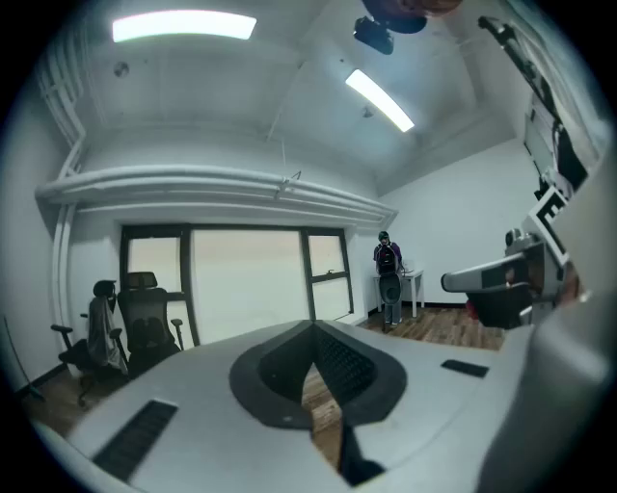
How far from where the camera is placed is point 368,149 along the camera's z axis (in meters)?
2.509

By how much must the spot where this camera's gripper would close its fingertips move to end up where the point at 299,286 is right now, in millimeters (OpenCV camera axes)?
(-188, 571, 2169)

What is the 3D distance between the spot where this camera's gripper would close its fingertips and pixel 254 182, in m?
1.666

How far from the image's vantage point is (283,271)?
2192 mm

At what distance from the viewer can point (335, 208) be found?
239.9 centimetres

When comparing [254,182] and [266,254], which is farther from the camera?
[266,254]

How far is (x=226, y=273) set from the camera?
1755 millimetres

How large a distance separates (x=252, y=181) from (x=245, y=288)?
1.370 m

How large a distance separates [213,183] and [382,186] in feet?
11.164

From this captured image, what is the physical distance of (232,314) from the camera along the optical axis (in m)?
1.700

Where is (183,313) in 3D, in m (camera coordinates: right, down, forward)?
(-1.576, 0.819, 1.371)

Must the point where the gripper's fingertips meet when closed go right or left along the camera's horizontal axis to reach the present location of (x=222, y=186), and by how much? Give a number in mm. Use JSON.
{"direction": "left", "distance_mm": 921}

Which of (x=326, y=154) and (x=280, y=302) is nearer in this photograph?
(x=280, y=302)

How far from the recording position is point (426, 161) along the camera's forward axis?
2185mm

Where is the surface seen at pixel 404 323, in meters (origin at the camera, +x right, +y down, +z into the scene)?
(1.516, 1.222, 1.955)

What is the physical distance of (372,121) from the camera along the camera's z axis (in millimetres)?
1859

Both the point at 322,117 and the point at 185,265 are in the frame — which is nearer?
the point at 185,265

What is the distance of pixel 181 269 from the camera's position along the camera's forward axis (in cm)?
141.2

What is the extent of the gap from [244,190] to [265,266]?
1088 mm

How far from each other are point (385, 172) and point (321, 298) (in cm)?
317.4

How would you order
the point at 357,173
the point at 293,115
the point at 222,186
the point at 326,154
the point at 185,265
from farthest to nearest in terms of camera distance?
1. the point at 357,173
2. the point at 326,154
3. the point at 293,115
4. the point at 185,265
5. the point at 222,186

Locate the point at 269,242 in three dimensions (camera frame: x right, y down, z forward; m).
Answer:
(-0.622, -0.085, 2.147)

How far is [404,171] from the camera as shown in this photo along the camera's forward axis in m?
2.622

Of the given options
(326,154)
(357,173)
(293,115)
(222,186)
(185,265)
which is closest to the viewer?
(222,186)

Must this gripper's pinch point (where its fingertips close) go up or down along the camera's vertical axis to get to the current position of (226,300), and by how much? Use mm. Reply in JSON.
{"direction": "down", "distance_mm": 649}

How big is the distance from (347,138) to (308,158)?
86.1 centimetres

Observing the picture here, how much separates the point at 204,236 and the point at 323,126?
2464 mm
